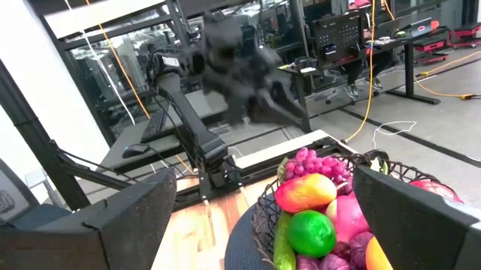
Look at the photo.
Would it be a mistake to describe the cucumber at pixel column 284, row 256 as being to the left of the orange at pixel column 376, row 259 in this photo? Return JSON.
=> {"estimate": "no"}
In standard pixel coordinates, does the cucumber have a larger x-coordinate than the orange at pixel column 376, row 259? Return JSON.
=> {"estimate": "no"}
